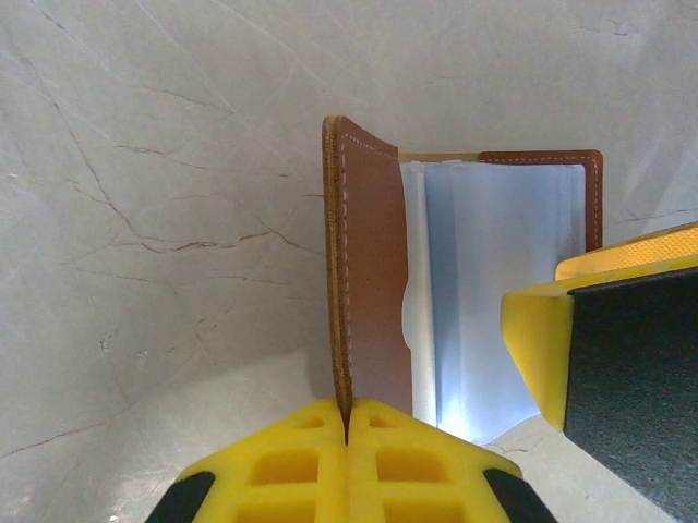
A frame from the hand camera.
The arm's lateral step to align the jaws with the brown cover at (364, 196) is 0.5 cm right.
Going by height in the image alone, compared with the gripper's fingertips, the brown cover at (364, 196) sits higher.
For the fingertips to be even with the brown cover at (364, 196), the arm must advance 3.6 cm.
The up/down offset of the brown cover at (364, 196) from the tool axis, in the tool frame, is 4.0 cm up.
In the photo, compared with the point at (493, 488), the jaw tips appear higher.
